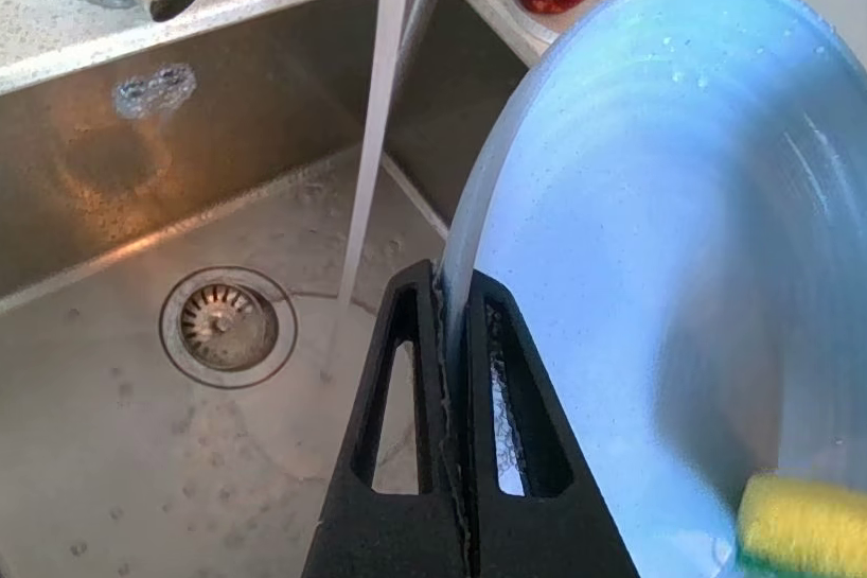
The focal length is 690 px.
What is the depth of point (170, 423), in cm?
51.8
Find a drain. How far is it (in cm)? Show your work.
Pixel: (227, 317)
Edges: (160, 327), (296, 327)
Apparent span = 296 - 160 = 136 px
Real span ≈ 10.9 cm
Depth = focal length · real span / apparent span = 690 · 10.9 / 136 = 55.3 cm
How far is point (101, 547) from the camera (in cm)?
46.9
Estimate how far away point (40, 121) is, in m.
0.425
